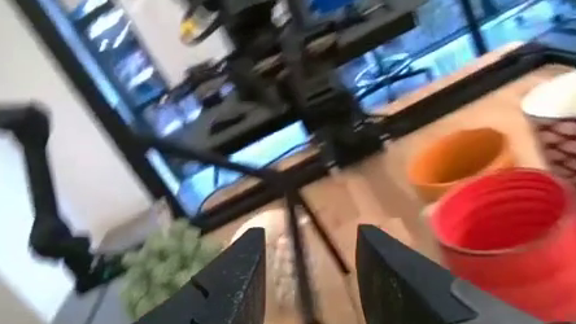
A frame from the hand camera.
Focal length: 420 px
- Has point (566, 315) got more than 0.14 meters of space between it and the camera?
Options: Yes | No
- Yes
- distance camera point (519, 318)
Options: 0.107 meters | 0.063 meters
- 0.063 meters
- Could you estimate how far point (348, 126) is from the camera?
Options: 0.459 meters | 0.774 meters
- 0.774 meters
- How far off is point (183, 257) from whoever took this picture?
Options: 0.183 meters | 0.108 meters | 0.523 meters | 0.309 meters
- 0.523 meters
